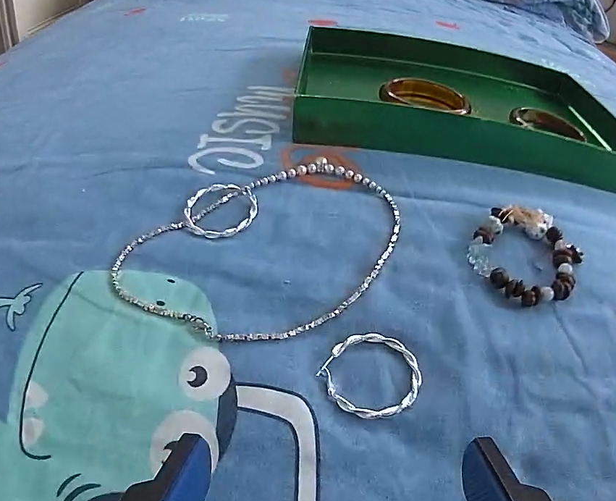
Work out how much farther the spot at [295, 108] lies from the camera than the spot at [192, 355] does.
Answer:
The spot at [295, 108] is 101 mm farther back.
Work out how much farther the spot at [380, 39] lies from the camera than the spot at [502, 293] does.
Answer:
The spot at [380, 39] is 234 mm farther back.
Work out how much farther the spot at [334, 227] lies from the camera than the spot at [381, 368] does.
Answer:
The spot at [334, 227] is 58 mm farther back.
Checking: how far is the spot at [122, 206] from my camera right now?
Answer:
245 mm, roughly.
